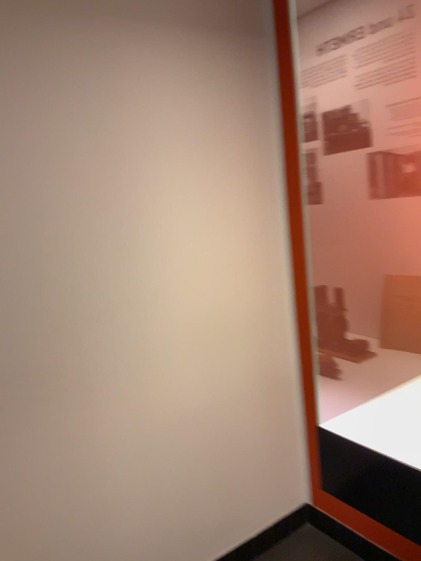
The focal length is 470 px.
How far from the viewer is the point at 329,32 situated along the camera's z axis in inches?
59.9

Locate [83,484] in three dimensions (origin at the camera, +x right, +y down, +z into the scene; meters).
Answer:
(-0.39, 0.64, 1.44)

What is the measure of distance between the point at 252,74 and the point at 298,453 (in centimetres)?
151

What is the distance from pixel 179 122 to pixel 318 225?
23.3 inches

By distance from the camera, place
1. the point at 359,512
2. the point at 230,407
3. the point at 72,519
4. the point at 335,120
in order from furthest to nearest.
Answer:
the point at 230,407 > the point at 335,120 > the point at 72,519 > the point at 359,512

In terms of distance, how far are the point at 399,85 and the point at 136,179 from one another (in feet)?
2.71

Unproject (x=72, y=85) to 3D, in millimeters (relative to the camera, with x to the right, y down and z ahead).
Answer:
(-391, -539, 1340)

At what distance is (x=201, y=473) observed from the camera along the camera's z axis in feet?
5.56

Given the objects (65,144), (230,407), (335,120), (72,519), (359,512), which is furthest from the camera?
(230,407)

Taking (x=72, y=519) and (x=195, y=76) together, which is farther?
(x=195, y=76)

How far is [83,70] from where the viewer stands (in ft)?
4.44

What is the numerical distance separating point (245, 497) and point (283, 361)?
541 millimetres

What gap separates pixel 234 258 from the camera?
1720 mm

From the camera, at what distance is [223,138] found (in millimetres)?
1658

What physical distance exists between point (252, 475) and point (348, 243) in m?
0.97

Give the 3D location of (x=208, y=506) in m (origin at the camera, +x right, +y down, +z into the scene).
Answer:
(0.00, 0.85, 1.72)

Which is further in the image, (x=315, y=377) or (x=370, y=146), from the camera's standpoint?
(x=315, y=377)

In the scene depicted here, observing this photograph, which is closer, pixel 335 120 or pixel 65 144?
pixel 65 144

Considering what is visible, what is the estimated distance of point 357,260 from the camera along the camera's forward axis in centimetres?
160

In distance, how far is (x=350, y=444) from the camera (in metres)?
0.94

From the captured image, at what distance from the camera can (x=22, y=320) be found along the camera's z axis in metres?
1.30

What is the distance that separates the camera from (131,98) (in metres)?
1.45

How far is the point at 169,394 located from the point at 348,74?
1196 millimetres
